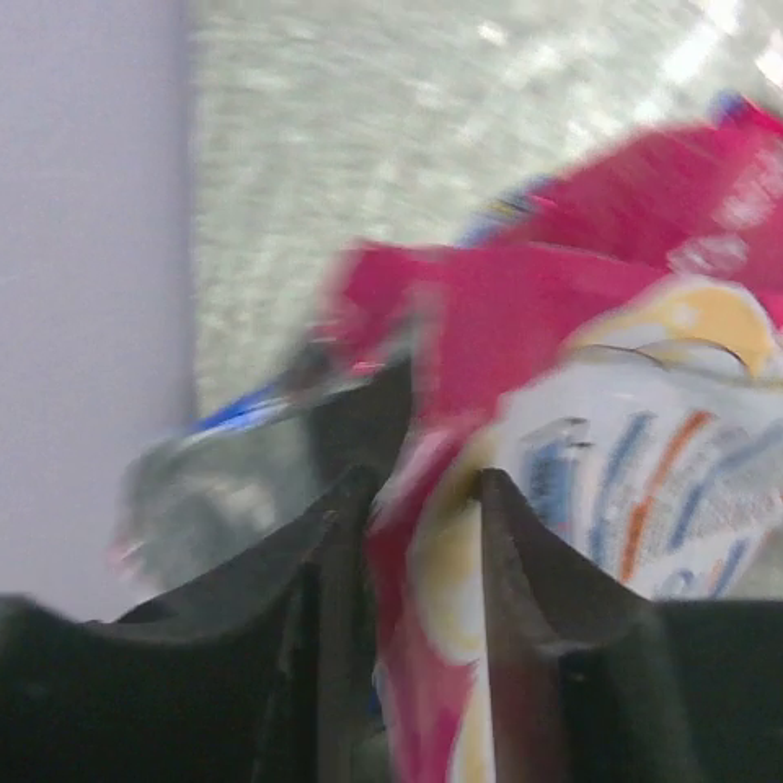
find the forward offset of the printed food bag at [650, 327] from the fingertips along the gripper's axis
51 millimetres.
aligned with the printed food bag at [650, 327] within 40 millimetres? Return a boolean.
False
